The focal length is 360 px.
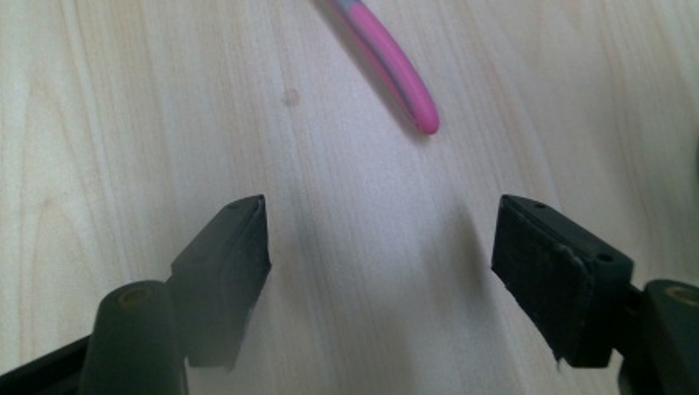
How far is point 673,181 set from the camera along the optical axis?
125 millimetres

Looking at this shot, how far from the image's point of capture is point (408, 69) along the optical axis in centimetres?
11.4

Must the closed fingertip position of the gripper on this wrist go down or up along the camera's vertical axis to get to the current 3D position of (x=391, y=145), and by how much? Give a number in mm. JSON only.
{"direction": "up", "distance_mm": 24}

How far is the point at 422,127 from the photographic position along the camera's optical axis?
116mm

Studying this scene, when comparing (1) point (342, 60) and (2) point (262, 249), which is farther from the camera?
(1) point (342, 60)

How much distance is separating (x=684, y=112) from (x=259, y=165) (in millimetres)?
153

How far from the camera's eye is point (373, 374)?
111 millimetres

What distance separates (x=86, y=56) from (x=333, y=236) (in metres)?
0.104

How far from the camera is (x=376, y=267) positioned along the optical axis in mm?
116

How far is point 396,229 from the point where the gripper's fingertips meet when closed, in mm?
10

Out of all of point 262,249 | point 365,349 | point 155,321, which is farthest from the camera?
point 365,349

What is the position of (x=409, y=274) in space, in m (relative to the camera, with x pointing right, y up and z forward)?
(0.020, -0.025, 0.116)

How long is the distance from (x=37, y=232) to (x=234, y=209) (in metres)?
0.076

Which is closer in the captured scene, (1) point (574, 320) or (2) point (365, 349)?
(1) point (574, 320)

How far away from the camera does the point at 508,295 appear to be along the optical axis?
11.7cm

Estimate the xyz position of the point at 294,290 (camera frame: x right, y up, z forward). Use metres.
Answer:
(-0.017, -0.030, 0.114)

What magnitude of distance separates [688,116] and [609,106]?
0.029 m

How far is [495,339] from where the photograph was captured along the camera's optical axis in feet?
0.376

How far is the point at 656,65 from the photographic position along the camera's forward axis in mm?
131

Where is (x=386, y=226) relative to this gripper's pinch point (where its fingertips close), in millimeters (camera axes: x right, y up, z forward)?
(4, -3, 6)

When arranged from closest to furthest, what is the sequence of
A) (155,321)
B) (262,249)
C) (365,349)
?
(155,321) → (262,249) → (365,349)

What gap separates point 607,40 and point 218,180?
14.9cm

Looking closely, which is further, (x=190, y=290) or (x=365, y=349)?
(x=365, y=349)

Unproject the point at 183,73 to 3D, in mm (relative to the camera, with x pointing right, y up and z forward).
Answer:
(-56, 42, 121)

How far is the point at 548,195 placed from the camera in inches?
4.81

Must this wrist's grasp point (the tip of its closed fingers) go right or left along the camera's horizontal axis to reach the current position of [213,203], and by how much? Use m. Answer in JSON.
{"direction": "left", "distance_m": 0.053}

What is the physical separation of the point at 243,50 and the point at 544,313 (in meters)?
0.119
